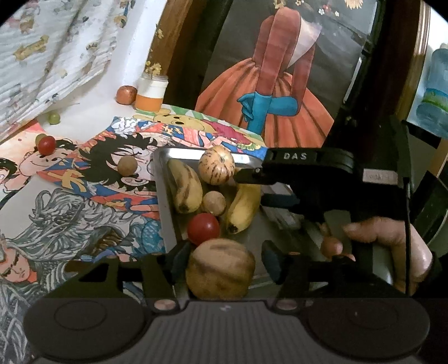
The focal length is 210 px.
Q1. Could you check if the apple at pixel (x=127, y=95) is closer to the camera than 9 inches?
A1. no

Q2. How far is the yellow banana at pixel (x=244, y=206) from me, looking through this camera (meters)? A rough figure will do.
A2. 0.22 meters

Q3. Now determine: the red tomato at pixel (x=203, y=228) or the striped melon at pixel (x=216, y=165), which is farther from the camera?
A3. the striped melon

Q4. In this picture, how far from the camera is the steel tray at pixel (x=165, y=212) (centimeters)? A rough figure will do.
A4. 20 centimeters

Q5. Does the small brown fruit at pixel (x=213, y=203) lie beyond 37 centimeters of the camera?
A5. no

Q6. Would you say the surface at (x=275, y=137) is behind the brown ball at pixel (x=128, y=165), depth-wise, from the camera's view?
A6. yes

